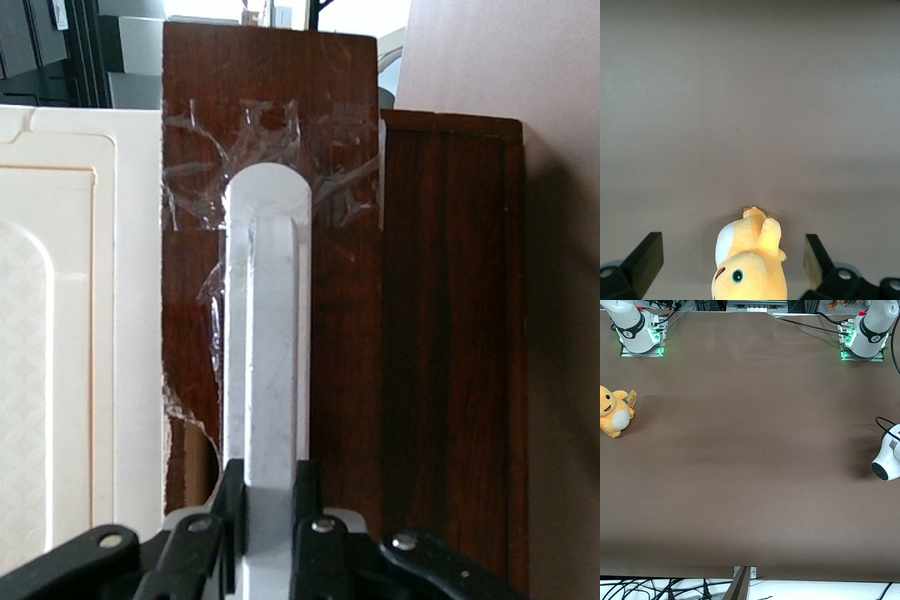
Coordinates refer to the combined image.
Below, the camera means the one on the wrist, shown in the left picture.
Question: The bar handle near (x=268, y=338) and pixel (x=110, y=502): which of them is farther from the lens?
Answer: pixel (x=110, y=502)

Question: How far does pixel (x=17, y=136) lie from the point of view of this shot, in centimeters? Just the number.
Answer: 26.3

Question: Tell me if pixel (x=306, y=509) is farther away than pixel (x=166, y=181). True or false?
Answer: False

Question: How far are the bar handle near (x=268, y=338) and pixel (x=17, y=136) from each other, in centimeters? Just the number.
Answer: 21.3

Question: How far is it from pixel (x=442, y=225) over to pixel (x=152, y=202), in centimeters? Just the number.
Answer: 16.7

Question: Tell me how far it is between pixel (x=332, y=117) and pixel (x=166, y=181). In centimeters, please. Just the number.
Answer: 6.6

